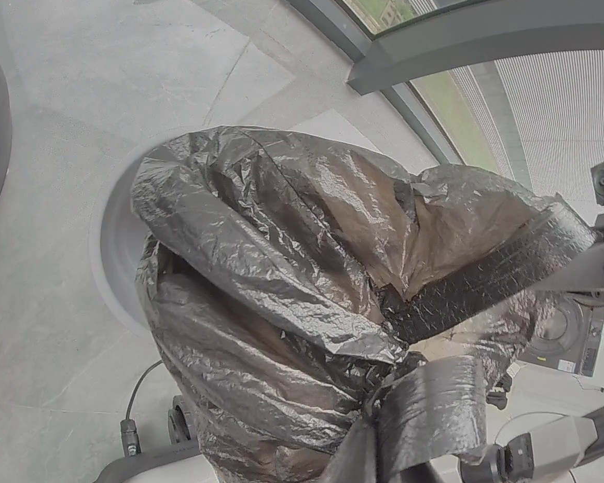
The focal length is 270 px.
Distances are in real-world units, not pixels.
The spot at pixel (x=137, y=370) and the spot at pixel (x=260, y=69) sit about sixty-three centimetres from each other.
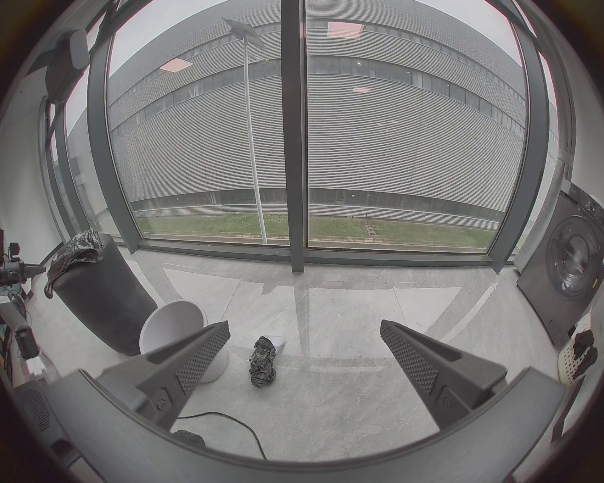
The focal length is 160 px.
The spot at pixel (x=383, y=359) and the spot at pixel (x=283, y=249) sit about seventy-six centimetres from each other.
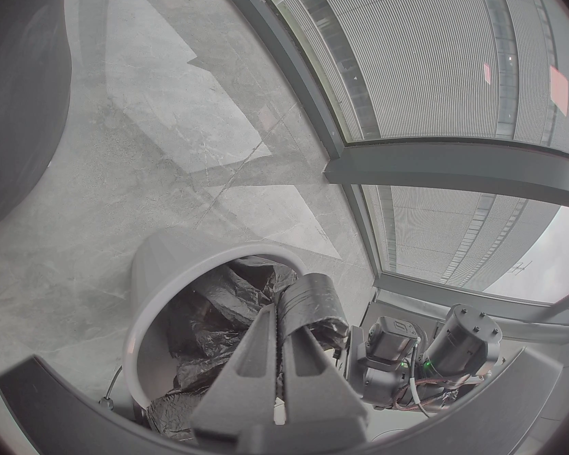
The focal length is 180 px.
The spot at pixel (x=368, y=124) and the spot at pixel (x=417, y=118) sit about seventeen centimetres from each other.
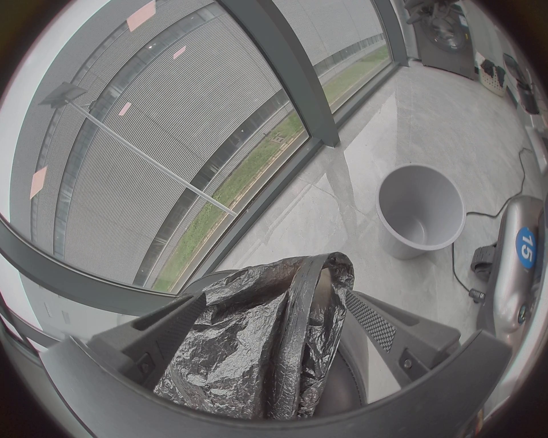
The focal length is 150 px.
The spot at pixel (x=356, y=123) and the spot at pixel (x=297, y=139) sit about forty centimetres from each other.
